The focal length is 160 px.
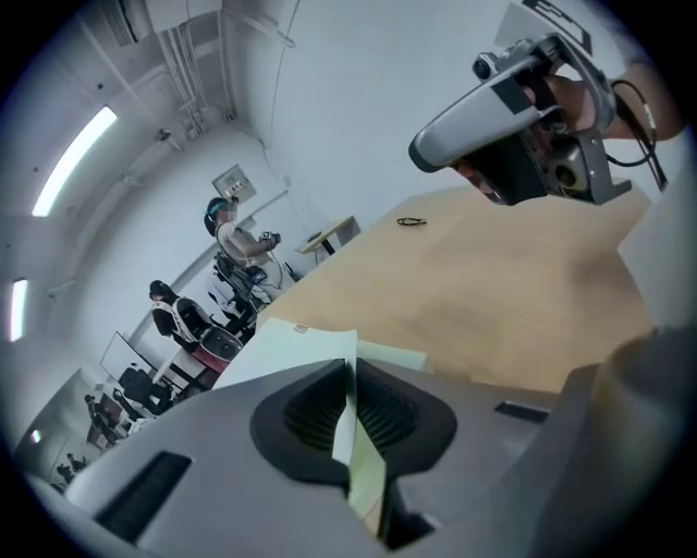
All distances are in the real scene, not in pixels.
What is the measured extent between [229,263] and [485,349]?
1.543 meters

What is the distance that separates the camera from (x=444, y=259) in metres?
0.314

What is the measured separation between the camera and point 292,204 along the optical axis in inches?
94.25

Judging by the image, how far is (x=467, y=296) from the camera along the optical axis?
0.220 m

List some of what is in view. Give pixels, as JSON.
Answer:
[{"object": "folder", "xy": [294, 342]}]

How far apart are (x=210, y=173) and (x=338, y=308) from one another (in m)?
2.882

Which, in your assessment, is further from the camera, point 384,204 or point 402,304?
point 384,204

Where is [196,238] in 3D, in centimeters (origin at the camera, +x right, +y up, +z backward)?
(-222.0, 60.1, -188.4)

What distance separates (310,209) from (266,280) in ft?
4.560

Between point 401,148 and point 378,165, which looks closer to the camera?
point 401,148

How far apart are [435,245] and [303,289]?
473 mm

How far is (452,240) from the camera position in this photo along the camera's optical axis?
0.351 metres

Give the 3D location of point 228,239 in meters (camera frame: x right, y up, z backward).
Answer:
(-0.929, 0.309, -1.100)

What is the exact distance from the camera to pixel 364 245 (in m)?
0.631

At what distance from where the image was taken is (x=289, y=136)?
1.339 meters

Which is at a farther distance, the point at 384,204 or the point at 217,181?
the point at 217,181

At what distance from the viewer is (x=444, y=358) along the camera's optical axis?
6.87 inches

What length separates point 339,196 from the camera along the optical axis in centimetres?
150.6
